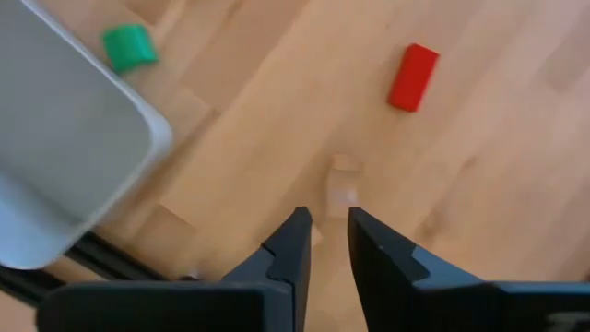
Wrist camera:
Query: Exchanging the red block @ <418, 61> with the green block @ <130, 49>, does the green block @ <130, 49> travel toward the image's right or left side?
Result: right
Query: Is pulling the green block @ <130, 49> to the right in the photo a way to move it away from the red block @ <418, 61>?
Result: no
